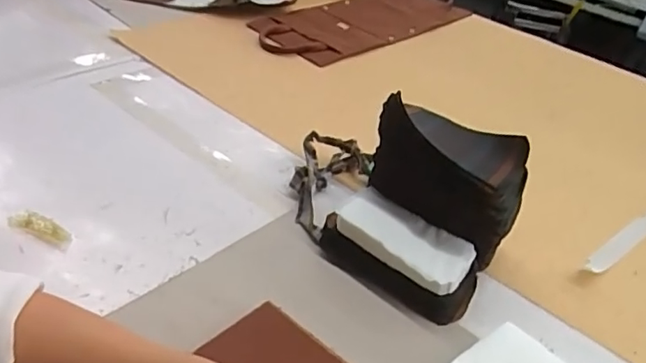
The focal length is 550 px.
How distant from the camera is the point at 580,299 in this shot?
62.0 centimetres

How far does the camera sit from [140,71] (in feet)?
3.139

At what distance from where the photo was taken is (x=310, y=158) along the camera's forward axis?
74.6 centimetres

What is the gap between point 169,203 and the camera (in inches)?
26.97

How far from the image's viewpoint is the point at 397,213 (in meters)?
0.633

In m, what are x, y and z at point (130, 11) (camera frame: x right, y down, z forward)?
(-0.409, -0.361, 1.163)

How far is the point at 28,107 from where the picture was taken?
2.739 ft

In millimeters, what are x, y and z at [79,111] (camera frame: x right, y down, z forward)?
(-378, -109, 851)

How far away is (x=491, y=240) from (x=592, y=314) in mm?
137

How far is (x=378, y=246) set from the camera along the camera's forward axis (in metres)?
0.590

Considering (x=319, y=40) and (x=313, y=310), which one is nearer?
(x=313, y=310)

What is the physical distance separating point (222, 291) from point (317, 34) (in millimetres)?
716

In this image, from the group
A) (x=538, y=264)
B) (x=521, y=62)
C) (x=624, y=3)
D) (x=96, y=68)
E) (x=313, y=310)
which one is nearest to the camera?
(x=313, y=310)

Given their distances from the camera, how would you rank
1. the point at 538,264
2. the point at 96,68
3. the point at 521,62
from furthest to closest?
the point at 521,62
the point at 96,68
the point at 538,264

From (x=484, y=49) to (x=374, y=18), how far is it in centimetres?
25.0

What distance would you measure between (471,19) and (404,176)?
2.673 ft

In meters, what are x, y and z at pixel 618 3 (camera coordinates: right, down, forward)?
(1.025, -0.616, 1.899)

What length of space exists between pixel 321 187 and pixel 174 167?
208 millimetres

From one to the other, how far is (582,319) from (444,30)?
0.817 meters

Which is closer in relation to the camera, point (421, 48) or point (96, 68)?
point (96, 68)

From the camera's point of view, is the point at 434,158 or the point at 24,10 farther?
the point at 24,10

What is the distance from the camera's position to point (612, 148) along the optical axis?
2.907 ft

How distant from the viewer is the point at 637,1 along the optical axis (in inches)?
74.14
